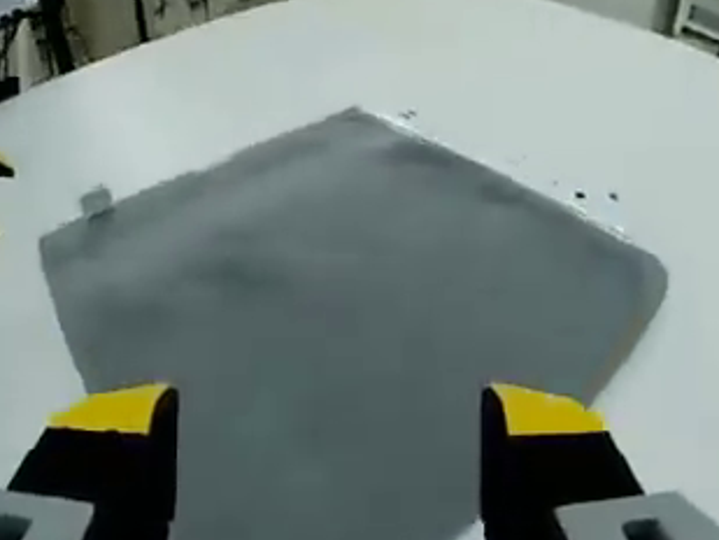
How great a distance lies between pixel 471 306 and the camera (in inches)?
12.58

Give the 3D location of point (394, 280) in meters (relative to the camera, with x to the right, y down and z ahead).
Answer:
(0.024, 0.007, 0.337)

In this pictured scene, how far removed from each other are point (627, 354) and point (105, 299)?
0.355 metres

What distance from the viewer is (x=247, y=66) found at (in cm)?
60.2

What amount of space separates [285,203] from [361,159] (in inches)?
3.52

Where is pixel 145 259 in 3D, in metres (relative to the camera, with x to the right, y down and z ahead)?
(-0.161, -0.004, 0.350)

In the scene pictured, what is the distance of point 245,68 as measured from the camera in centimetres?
59.8

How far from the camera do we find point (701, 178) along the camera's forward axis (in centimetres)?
41.0

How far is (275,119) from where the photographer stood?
19.56 inches

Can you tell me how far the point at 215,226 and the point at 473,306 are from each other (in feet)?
0.670

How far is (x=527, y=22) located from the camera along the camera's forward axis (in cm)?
73.0

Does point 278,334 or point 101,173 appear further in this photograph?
point 101,173

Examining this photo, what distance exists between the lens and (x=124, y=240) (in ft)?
1.196

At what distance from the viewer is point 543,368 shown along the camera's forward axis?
28.3cm

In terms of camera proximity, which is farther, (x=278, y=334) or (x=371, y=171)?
(x=371, y=171)

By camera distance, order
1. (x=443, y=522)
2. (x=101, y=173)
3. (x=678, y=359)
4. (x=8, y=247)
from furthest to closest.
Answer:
(x=101, y=173)
(x=8, y=247)
(x=678, y=359)
(x=443, y=522)

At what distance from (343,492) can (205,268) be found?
0.618 feet

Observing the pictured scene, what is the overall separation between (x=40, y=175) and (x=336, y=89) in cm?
34.8

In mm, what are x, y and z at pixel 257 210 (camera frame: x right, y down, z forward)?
(-82, -47, 390)

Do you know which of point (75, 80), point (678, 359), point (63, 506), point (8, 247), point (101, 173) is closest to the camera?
point (63, 506)

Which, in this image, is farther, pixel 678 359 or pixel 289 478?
pixel 678 359

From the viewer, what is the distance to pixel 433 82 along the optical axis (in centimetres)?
55.5

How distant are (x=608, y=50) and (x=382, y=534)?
732 mm
